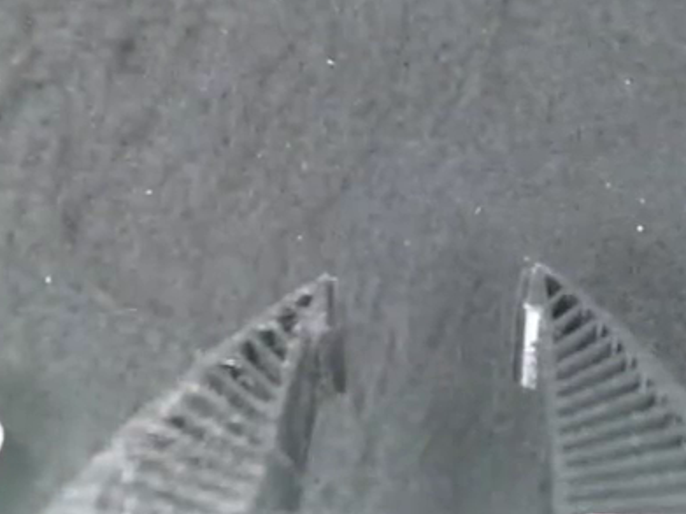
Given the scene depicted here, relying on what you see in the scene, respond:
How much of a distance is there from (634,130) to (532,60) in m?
0.025

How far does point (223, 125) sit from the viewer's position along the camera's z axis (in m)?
0.160

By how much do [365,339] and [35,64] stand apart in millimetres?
87

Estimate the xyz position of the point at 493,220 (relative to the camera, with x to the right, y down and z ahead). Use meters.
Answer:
(0.029, -0.007, 0.152)

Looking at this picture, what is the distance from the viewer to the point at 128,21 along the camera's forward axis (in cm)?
16.5

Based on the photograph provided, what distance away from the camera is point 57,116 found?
0.164m

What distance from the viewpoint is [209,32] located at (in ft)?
0.534

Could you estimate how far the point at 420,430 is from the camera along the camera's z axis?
15.0 cm

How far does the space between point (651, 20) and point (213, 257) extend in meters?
0.100

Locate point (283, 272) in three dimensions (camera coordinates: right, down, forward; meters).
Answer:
(-0.011, 0.003, 0.156)

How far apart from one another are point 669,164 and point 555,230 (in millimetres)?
26

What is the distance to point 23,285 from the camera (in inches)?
6.33

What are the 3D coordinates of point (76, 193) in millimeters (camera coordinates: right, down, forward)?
(-52, -13, 162)

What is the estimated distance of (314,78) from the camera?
6.28 inches

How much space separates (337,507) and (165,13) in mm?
103

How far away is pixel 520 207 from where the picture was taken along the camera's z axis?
15.2 centimetres

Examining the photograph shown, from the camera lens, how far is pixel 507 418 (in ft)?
0.485

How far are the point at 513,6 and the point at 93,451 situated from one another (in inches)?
4.66
